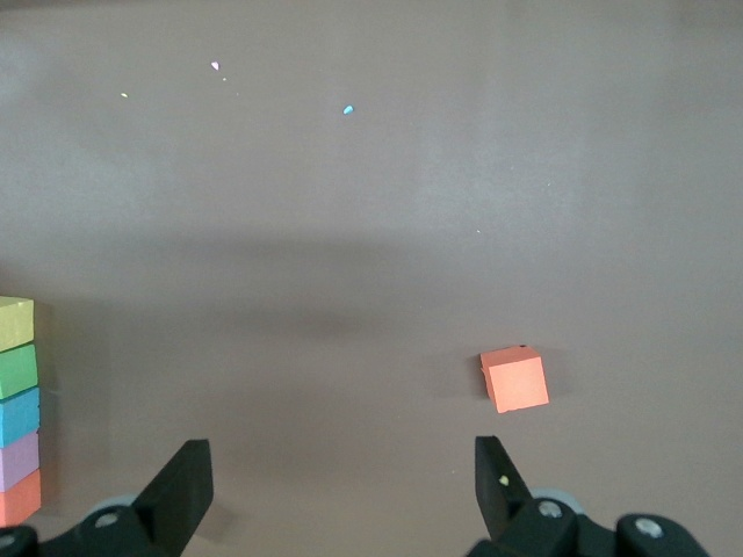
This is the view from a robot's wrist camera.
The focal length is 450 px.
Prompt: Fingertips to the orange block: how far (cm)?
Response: 40.9 centimeters

